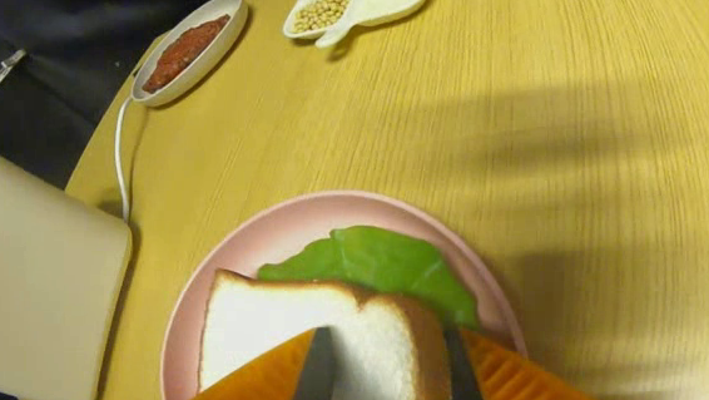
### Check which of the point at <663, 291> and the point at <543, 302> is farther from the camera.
point at <543, 302>

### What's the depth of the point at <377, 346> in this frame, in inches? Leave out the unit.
5.3

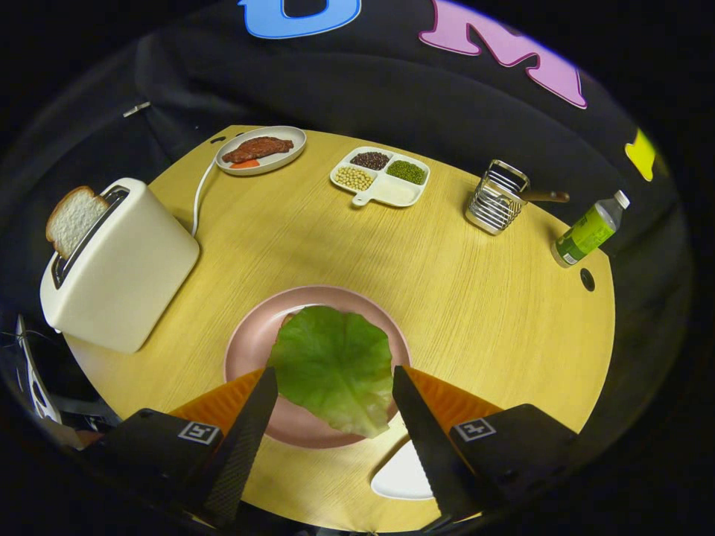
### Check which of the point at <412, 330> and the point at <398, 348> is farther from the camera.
point at <412, 330>

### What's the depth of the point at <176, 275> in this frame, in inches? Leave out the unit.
10.7

